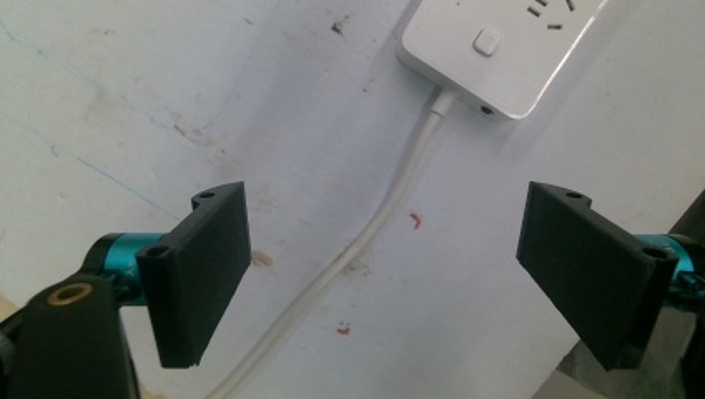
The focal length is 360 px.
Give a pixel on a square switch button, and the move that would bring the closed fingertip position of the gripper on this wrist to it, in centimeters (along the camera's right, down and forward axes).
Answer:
[486, 42], offset (6.4, -8.9, 8.7)

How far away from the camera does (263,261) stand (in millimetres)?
255

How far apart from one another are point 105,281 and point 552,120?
0.25 meters

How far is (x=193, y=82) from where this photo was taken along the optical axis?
0.24 m

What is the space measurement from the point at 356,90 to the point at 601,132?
159 millimetres

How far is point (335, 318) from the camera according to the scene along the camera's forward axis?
258mm

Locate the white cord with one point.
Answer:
(391, 206)

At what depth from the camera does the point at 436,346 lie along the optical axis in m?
0.26

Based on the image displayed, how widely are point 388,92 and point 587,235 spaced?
17.4 cm

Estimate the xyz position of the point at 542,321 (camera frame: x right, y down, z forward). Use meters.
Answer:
(0.133, 0.085, 0.250)

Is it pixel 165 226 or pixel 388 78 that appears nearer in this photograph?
pixel 388 78

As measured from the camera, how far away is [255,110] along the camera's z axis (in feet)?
0.79

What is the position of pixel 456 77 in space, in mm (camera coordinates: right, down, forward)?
(58, -69, 203)

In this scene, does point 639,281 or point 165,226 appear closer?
point 639,281

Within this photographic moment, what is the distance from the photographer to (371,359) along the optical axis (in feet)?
0.86

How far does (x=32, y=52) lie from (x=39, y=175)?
3.27 inches

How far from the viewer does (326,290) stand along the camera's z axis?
10.04 inches

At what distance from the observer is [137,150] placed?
9.74 inches

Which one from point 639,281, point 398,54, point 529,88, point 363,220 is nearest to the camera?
point 639,281
